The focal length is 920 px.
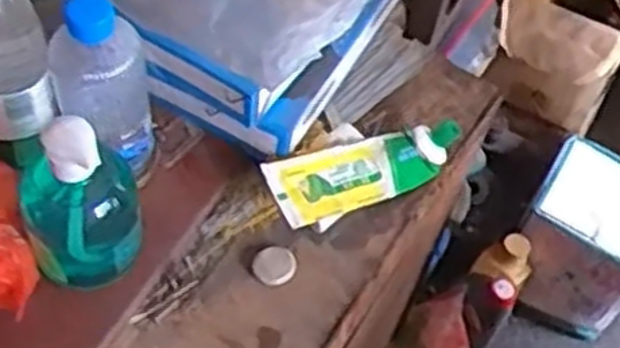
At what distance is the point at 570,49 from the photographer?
4.535ft

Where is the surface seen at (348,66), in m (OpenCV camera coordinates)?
(0.035, -0.098, 0.840)

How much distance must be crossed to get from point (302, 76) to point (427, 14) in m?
0.21

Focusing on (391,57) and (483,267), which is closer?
(391,57)

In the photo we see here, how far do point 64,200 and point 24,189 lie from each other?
5.3cm

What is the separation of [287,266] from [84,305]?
0.16m

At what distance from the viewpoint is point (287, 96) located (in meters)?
0.75

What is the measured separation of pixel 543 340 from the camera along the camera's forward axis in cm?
160.3

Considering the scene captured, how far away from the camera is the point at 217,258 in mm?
757

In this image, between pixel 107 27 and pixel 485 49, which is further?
pixel 485 49

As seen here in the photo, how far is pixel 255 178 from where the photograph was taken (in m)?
0.78

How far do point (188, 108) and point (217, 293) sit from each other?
160 millimetres

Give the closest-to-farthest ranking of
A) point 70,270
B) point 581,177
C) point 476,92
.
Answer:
point 70,270, point 476,92, point 581,177

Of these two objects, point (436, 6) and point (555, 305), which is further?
point (555, 305)

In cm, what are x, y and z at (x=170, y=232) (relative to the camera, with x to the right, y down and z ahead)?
(-11.2, 4.7, 73.6)

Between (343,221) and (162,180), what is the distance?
6.07 inches

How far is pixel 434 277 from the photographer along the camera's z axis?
152.6 cm

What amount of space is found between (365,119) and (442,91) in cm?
8.1

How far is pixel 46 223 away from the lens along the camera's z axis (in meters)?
0.67

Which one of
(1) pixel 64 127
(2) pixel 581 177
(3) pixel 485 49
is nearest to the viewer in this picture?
(1) pixel 64 127

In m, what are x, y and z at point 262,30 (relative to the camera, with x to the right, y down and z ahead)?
(-0.033, -0.100, 0.636)

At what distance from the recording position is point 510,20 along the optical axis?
138.3 centimetres

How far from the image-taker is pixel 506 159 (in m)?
1.64
